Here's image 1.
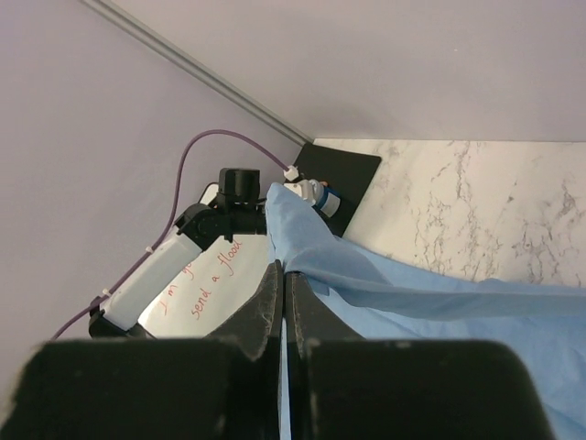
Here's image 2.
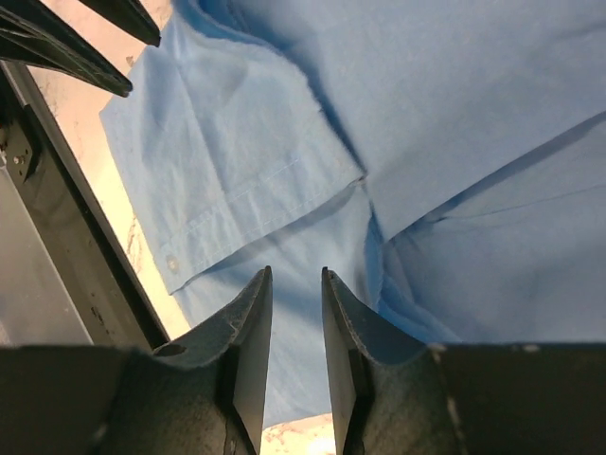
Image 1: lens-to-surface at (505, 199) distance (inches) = 19.3
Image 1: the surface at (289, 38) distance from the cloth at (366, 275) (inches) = 18.3
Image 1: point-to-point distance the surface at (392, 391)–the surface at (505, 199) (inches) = 21.4
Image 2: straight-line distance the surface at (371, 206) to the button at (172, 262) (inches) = 6.0
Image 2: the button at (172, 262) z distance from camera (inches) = 10.0
